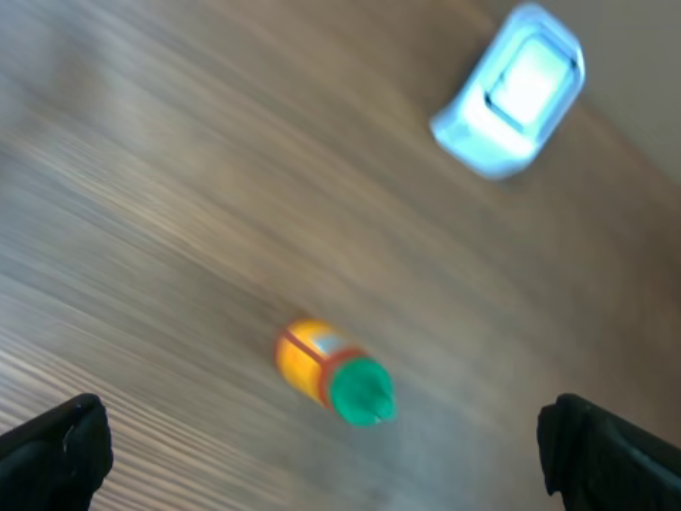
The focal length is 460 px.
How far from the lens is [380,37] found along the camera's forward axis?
0.464 metres

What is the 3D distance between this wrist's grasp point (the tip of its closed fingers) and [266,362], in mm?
337

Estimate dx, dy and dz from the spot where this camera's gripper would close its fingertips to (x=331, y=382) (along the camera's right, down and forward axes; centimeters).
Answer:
(-0.3, 4.8, 20.0)

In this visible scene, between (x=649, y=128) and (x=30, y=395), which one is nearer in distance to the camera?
(x=30, y=395)

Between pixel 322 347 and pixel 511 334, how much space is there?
0.272m

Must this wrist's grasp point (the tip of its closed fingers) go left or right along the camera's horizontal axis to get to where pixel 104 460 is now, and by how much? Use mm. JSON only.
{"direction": "left", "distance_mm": 46}

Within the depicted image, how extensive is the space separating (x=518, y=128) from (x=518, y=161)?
32mm

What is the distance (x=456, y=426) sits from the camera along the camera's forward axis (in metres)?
0.484

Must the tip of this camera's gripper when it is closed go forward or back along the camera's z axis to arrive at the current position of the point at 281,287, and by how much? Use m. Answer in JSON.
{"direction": "forward", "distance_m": 0.330}

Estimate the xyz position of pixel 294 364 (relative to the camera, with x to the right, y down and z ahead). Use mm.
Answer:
(-35, 83, 351)

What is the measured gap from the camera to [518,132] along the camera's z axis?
0.439 meters

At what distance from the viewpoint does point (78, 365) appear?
36.8 cm

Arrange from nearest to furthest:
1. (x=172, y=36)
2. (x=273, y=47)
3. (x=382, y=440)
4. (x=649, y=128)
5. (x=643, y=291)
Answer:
(x=172, y=36)
(x=273, y=47)
(x=382, y=440)
(x=649, y=128)
(x=643, y=291)

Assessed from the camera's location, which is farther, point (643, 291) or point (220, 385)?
point (643, 291)

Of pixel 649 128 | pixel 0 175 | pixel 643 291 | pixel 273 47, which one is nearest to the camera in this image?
pixel 0 175

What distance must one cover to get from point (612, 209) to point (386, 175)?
30.1 centimetres

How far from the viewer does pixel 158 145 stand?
393 millimetres

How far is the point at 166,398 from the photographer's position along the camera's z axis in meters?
0.390

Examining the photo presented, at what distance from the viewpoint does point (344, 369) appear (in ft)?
0.968

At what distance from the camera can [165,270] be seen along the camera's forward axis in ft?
1.286

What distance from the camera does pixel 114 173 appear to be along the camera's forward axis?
0.381 m

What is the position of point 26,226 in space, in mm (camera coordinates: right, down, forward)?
(-250, -23, 358)

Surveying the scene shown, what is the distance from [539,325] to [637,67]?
0.287 meters

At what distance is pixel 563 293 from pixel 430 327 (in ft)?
0.584

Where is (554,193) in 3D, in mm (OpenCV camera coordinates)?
(245, -71, 533)

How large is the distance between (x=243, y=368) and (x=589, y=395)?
0.410 meters
